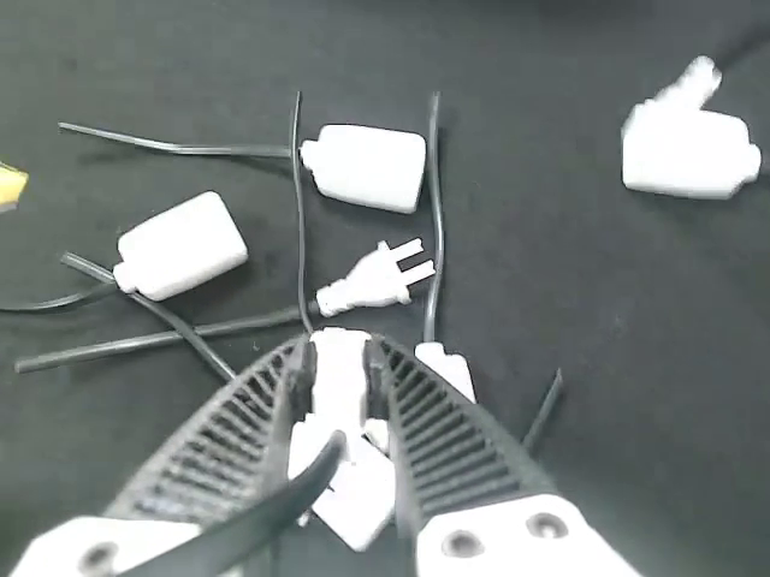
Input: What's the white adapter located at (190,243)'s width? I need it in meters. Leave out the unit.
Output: 0.037
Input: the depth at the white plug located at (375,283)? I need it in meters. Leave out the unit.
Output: 0.238
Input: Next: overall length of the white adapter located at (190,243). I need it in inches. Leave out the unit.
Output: 2.3
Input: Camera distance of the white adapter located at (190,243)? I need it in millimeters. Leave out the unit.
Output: 240
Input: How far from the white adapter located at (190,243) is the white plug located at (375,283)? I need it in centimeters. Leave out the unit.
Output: 8.3
